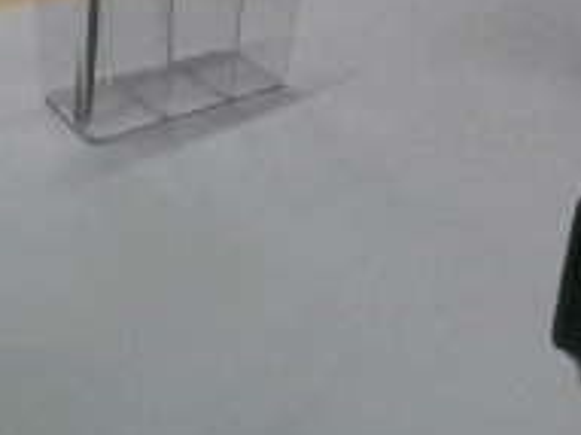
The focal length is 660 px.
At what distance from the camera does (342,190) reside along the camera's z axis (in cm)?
30.3

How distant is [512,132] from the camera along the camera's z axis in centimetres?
36.8

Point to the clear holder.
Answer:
[174,1]

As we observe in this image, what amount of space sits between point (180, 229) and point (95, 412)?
90mm

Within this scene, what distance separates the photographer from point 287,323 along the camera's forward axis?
0.772 ft

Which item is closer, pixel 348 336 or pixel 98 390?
pixel 98 390

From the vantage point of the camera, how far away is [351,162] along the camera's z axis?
32.2 cm

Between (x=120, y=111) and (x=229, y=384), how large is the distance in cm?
15.0

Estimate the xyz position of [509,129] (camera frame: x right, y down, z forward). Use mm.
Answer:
(113, -47, 369)

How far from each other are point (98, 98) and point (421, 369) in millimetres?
176

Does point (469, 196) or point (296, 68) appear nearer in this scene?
point (469, 196)

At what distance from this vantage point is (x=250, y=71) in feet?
1.14

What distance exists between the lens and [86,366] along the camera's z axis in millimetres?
206

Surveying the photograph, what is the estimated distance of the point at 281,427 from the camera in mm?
202

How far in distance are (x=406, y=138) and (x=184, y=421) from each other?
0.664 ft

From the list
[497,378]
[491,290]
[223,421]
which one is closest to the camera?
[223,421]

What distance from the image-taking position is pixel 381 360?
0.23 metres

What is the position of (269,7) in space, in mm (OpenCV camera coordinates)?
(-11, -106, 332)
